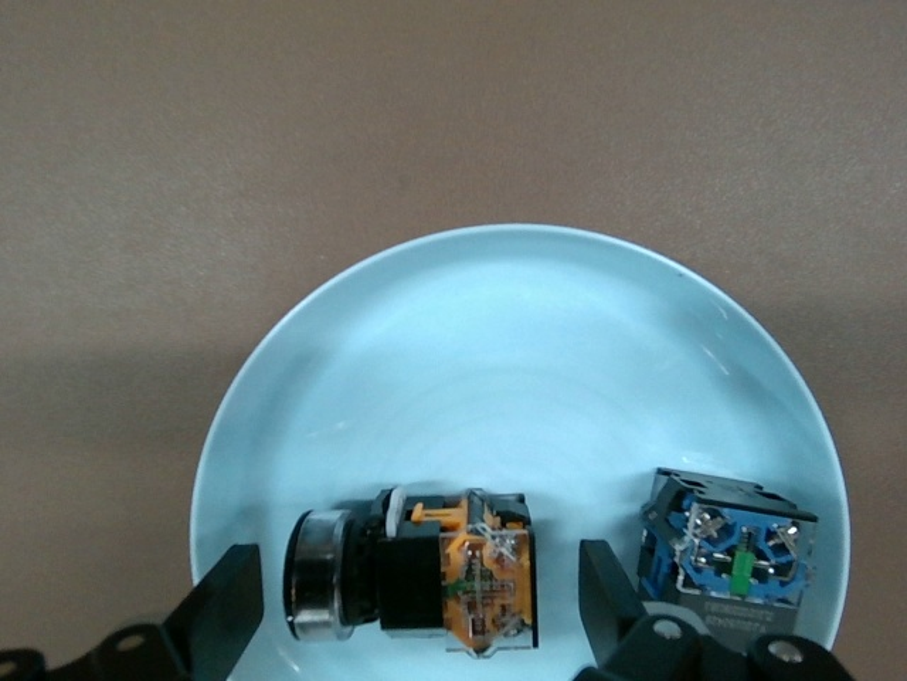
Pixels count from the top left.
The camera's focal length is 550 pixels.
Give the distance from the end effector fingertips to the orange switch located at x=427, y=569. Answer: 2.4 centimetres
